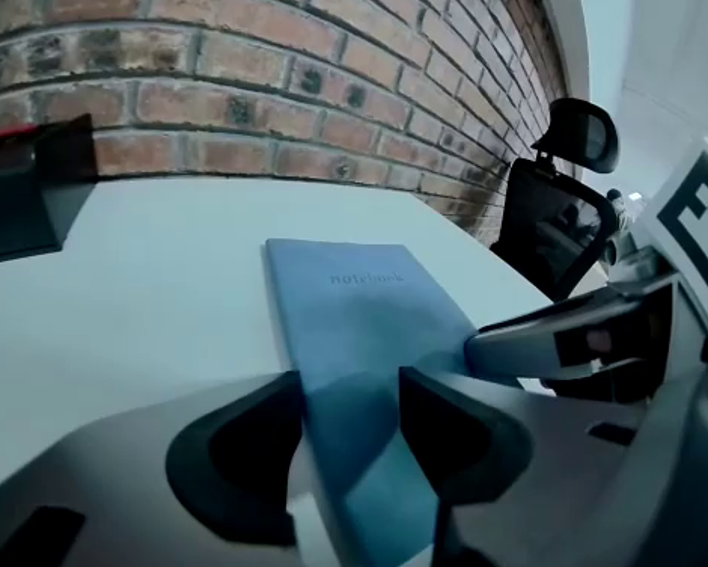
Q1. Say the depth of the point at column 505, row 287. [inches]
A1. It's about 11.4 inches away.

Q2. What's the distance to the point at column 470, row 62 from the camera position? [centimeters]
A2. I'd estimate 32.8 centimeters.

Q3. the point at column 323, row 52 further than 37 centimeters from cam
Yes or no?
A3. no

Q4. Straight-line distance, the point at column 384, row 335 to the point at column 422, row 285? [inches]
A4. ~2.0 inches

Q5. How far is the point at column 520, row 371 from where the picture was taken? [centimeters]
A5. Roughly 11.3 centimeters.

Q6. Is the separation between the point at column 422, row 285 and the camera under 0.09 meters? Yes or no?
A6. no

